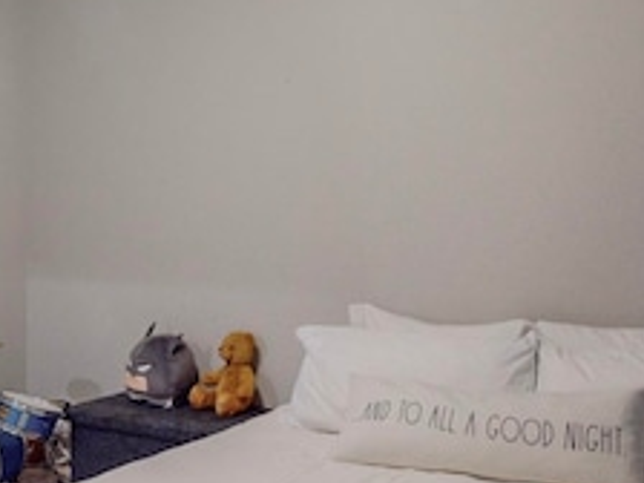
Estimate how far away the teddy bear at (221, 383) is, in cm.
323.0
